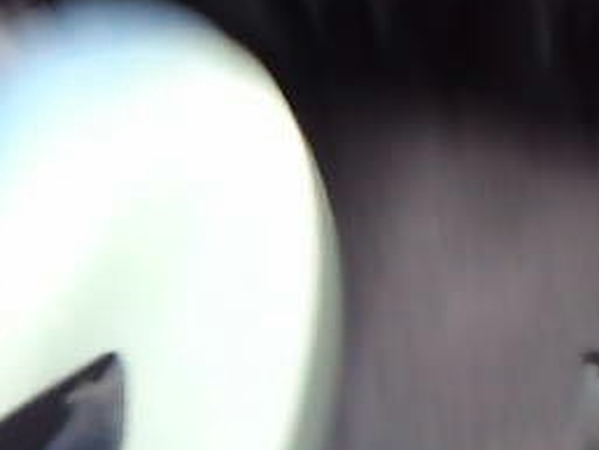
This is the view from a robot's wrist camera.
Tell me if the spot at pixel 530,145 is farther away than the spot at pixel 113,418. yep
Work out how far the spot at pixel 471,446 is from the camera's viewpoint. [cm] It's about 33.3 centimeters away.
Find the depth of the spot at pixel 47,134. [cm] I'd say 37.1 centimeters.
Could you figure out which of the spot at pixel 376,208 and the spot at pixel 196,304 is farther away? The spot at pixel 376,208, by depth.
Checking: how far is the spot at pixel 376,208 from the spot at pixel 530,145, in cm? The distance is about 5.9 centimeters.
How far back from the lens is the spot at pixel 201,143, in cm? Maybe 32.7 centimeters.
Let me check the distance from the spot at pixel 471,446 to the spot at pixel 196,304. [cm] They're about 10.0 centimeters apart.
Calculate the distance from the spot at pixel 201,143 to the spot at pixel 113,418. [cm] That's roughly 20.8 centimeters.
